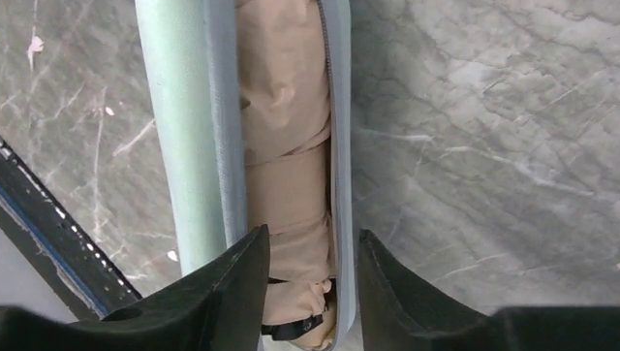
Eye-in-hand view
How much distance separates the camera from the surface at (479, 177) in centimetres? Just the number.
Answer:
16.3
How far would I have to move to get from the surface at (121, 271) to the surface at (522, 319) in a straight line in centimetres? Just the number.
Answer:
37.0
Distance of the surface at (522, 319) from the lens in centimetres? Just the number.
Answer:
3.2
Distance between the surface at (479, 177) and the surface at (58, 292) please
(Unit: centimetres) Just the number.
Answer:
43.6
is the surface at (121, 271) further away than 21 cm from cam
Answer:
Yes
Which would the camera see as farther away: the surface at (272, 346) or the surface at (343, 212)?
Answer:
surface at (272, 346)
dist the surface at (343, 212) to the surface at (133, 26) in centimetres? Just the number.
Answer:
16.7
I'd like the distance from the camera to the surface at (133, 26). (Unit: centimetres) Just the number.
Answer:
24.2
